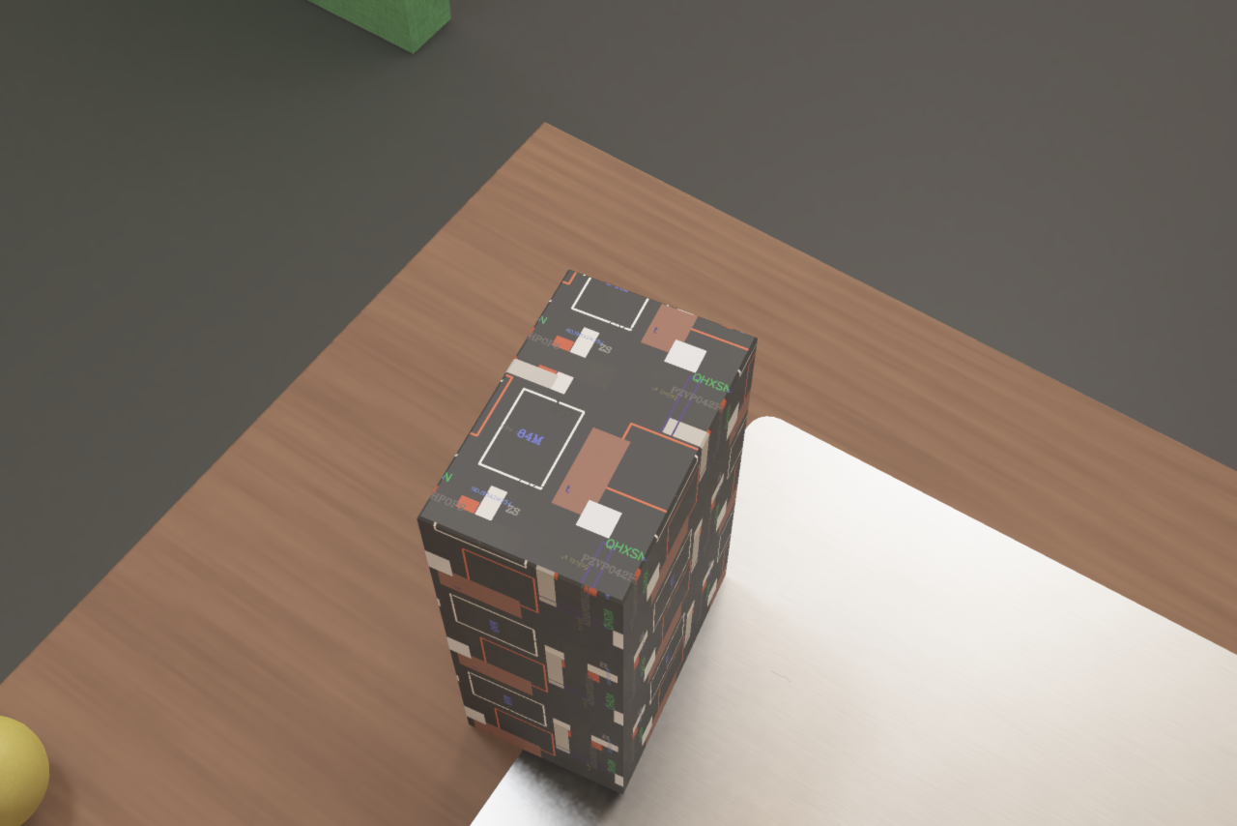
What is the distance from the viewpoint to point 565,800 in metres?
0.52

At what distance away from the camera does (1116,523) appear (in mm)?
581

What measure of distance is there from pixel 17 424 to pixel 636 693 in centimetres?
107.5

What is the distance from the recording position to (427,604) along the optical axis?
562 millimetres

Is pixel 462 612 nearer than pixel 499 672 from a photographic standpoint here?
Yes

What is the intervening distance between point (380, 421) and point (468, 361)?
47 millimetres

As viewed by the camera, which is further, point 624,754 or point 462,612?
point 624,754

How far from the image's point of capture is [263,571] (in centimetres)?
57.0

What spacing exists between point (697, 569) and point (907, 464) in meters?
0.15

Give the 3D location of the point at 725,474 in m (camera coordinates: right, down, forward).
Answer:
(0.035, 0.020, 0.471)

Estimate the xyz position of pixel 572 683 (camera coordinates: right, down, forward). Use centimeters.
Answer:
(-1.4, 8.5, 45.0)

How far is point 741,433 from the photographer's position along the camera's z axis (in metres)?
0.47

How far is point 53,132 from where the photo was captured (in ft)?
5.15

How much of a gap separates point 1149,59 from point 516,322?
1238mm

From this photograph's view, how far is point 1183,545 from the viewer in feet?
1.89

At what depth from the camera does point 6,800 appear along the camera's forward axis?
488 millimetres

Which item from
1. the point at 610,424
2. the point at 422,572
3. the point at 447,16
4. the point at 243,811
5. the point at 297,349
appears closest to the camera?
the point at 610,424
